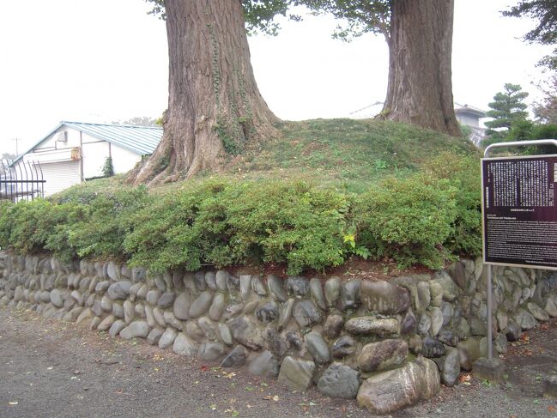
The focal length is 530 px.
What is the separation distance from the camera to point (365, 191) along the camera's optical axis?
19.1 feet

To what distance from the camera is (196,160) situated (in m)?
9.05

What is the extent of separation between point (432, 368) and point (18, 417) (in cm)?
331

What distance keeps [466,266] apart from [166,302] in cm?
307

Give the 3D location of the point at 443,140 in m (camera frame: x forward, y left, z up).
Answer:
(10.37, -3.24, 1.35)

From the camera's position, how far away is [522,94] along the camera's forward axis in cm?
2940

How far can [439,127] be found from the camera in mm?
12034

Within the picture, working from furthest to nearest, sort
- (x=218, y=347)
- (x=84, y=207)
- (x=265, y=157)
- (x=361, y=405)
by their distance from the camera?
(x=265, y=157) → (x=84, y=207) → (x=218, y=347) → (x=361, y=405)

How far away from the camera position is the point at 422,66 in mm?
12128

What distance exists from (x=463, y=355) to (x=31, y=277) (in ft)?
20.4

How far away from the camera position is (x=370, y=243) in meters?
4.74

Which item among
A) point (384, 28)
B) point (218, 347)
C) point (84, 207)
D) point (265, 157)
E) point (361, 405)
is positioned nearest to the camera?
point (361, 405)

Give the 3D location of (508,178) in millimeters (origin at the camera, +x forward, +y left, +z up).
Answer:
(4357, -1898, 255)

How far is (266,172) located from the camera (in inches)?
320

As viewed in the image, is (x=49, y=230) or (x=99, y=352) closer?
(x=99, y=352)

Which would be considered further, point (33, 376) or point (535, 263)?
point (33, 376)

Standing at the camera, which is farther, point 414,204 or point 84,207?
point 84,207

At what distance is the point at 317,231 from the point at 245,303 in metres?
0.99

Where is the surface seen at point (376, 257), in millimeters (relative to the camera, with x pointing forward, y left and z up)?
(4677, -867, -433)

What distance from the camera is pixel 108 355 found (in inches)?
219

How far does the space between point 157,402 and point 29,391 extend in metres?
1.28

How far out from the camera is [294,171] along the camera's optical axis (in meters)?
7.88

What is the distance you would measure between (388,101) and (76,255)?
341 inches
